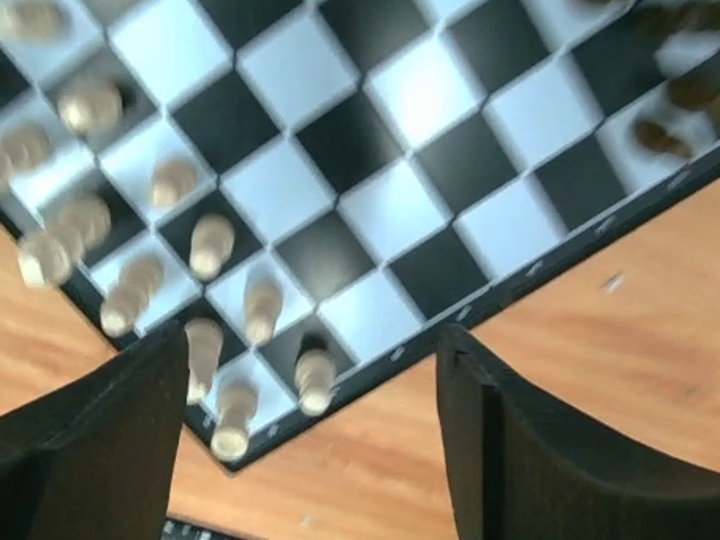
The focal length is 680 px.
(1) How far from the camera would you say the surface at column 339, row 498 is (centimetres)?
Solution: 32.8 cm
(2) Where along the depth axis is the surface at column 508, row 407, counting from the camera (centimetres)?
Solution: 9.5 cm
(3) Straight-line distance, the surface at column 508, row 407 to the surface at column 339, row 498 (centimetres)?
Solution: 25.2 cm
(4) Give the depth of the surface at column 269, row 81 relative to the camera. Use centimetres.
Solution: 23.9 cm
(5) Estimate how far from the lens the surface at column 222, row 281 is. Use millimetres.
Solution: 266 mm
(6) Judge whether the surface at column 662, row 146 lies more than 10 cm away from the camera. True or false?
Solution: true
